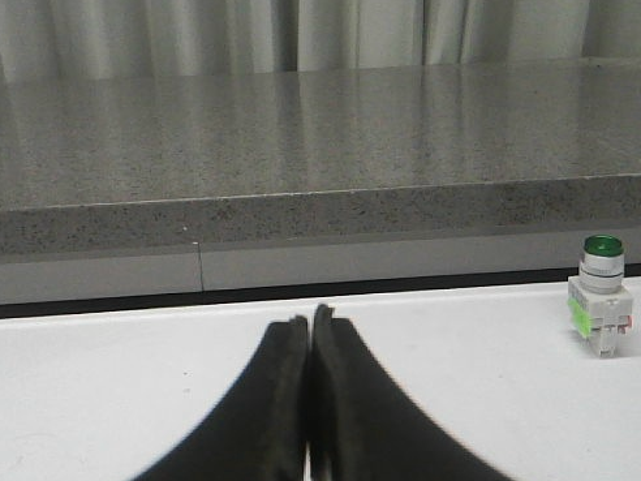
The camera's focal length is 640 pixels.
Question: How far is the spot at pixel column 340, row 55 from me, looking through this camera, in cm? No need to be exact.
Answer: 109

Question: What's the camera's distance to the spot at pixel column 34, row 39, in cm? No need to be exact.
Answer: 105

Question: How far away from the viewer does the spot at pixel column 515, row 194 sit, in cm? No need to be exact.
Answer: 51

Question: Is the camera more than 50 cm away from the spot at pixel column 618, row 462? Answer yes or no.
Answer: No

